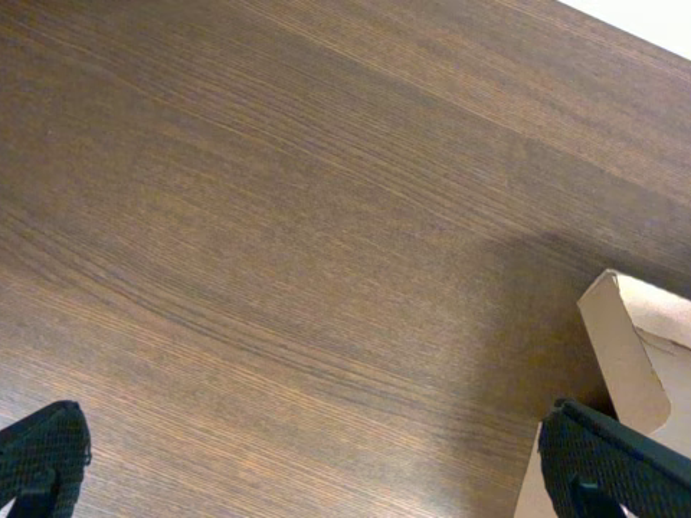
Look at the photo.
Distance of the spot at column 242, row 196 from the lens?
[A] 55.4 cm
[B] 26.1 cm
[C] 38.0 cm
[C]
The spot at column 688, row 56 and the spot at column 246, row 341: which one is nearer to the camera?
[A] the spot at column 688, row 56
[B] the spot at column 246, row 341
[B]
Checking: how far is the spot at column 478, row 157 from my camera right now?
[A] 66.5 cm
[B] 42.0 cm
[B]
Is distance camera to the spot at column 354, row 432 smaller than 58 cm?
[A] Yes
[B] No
[A]
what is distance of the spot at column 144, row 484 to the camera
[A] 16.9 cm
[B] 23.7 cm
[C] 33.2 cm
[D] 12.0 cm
[C]
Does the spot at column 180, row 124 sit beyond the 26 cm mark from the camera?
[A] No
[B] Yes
[B]
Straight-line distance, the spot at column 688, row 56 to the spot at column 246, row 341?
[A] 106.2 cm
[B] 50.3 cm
[B]
